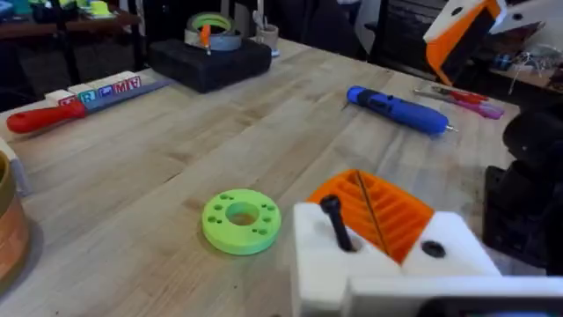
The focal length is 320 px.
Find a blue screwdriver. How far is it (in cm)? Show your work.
Location: (397, 111)
Edge pixels: (347, 91), (446, 127)
Apparent span = sqrt((446 - 347)^2 + (127 - 91)^2) = 105 px
Physical span: about 20.8 cm
Distance = focal length * physical span / apparent span = 320 * 20.8 / 105 = 63.4 cm
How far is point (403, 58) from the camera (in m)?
1.505
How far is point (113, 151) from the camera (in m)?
0.462
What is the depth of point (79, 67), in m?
2.794
